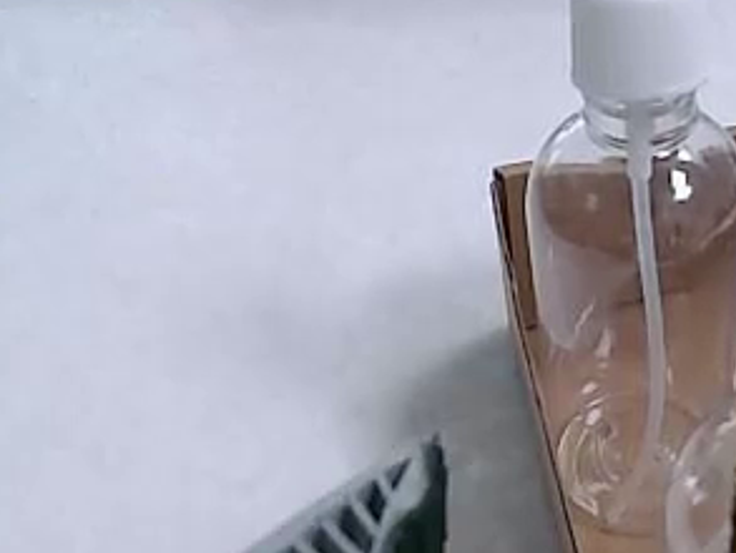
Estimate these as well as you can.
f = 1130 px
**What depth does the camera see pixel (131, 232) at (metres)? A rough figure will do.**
roughly 0.37 metres

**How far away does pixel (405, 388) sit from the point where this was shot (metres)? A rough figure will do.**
roughly 0.30 metres

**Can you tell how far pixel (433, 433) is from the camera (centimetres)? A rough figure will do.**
roughly 29 centimetres

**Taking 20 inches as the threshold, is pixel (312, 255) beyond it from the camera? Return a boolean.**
false

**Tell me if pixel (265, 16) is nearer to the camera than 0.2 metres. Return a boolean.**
false

